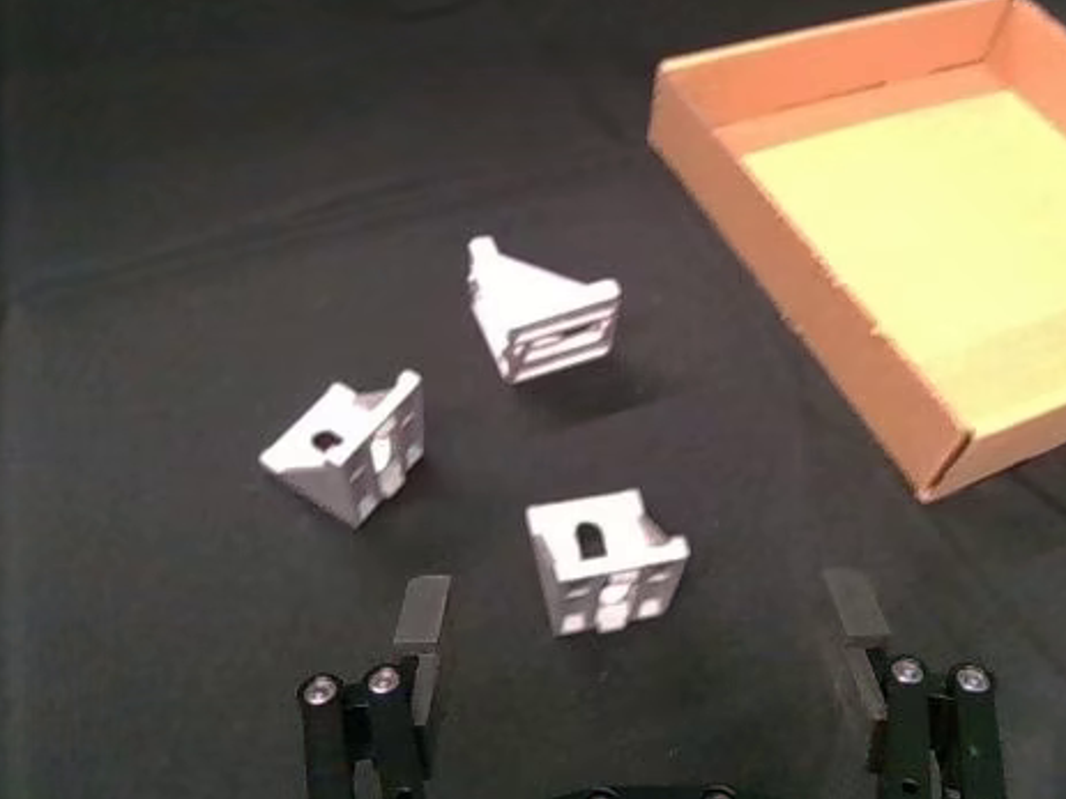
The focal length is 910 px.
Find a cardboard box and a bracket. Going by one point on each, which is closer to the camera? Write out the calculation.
Cardboard box: pixel (1014, 254), depth ≈ 38.0 cm
Bracket: pixel (353, 445), depth ≈ 25.0 cm
Depths: 25.0 < 38.0
Closer: bracket
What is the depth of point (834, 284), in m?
0.31
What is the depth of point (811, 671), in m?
0.26
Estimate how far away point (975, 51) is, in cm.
46.4
